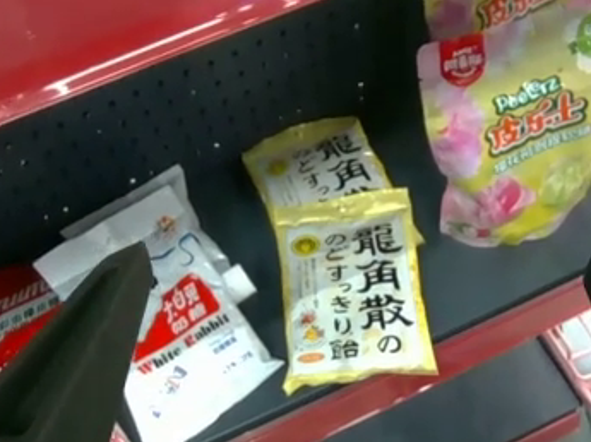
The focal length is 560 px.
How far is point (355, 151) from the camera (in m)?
0.583
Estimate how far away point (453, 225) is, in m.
0.532
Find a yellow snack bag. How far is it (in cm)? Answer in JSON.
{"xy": [355, 309], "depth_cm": 49.5}
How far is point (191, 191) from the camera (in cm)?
60.3
